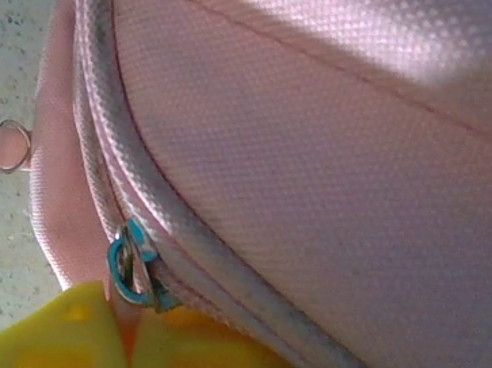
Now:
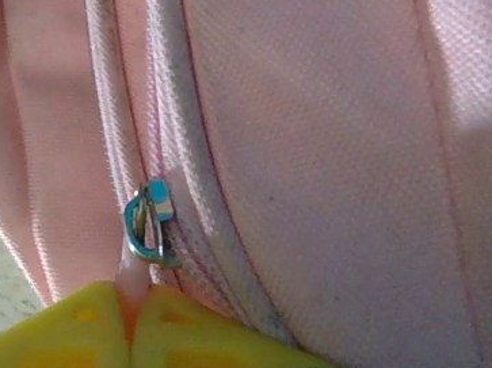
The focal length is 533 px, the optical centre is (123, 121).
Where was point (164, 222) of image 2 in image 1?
moved
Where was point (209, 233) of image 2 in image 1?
moved
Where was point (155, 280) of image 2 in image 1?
moved
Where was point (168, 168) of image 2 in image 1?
moved
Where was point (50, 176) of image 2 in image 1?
hidden
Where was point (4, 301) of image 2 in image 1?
hidden
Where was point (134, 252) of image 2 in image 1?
moved
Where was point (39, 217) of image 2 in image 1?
out of view
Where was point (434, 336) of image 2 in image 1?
out of view
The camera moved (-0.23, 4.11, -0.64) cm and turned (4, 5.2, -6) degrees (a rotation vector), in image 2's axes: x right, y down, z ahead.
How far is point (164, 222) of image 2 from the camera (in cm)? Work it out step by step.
Same point in image 1: it moved, so can't triangulate
Depth by eye ≈ 8.8 cm
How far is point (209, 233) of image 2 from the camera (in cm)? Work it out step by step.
Same point in image 1: it moved, so can't triangulate
Depth by eye ≈ 8.1 cm
